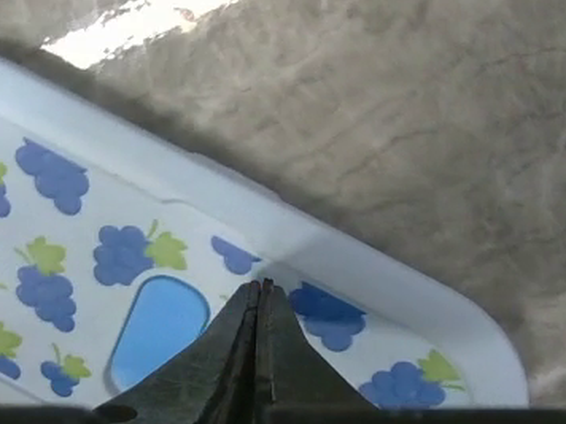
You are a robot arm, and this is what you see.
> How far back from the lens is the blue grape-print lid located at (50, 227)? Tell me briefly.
15.6 cm.
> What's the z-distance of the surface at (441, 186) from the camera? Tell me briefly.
14.2 cm, roughly.
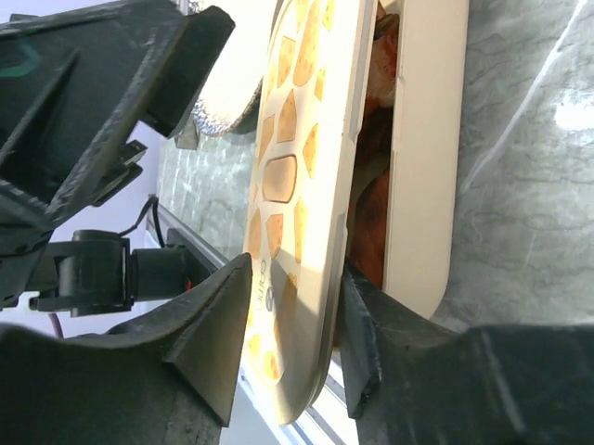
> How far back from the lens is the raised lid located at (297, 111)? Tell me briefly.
14.4 cm.
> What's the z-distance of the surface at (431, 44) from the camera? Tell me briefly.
12.8 cm, roughly.
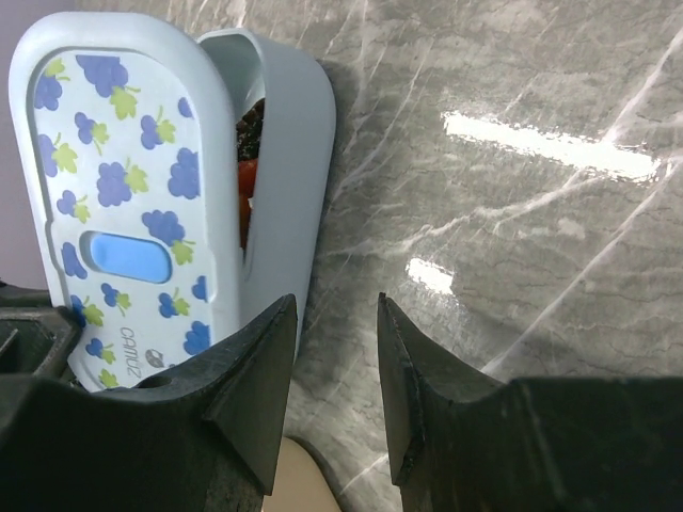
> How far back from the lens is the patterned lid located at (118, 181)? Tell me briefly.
16.7 cm.
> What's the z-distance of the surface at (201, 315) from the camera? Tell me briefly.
17.7 cm, roughly.
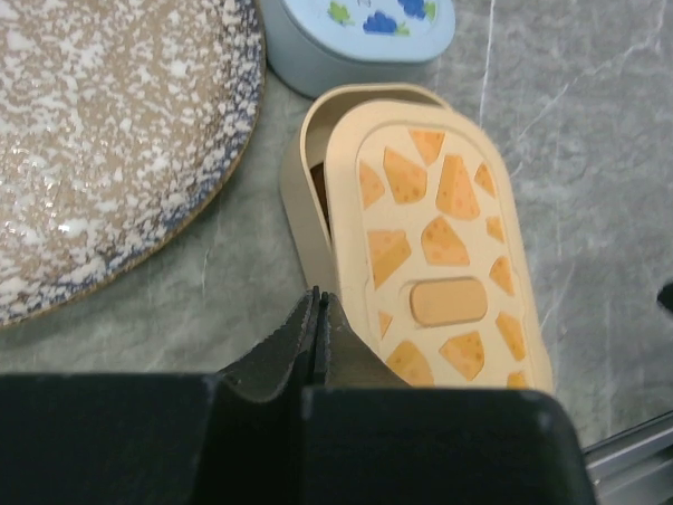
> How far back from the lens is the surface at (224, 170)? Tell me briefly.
19.3 cm.
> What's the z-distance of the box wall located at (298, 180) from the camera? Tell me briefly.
19.5 cm, roughly.
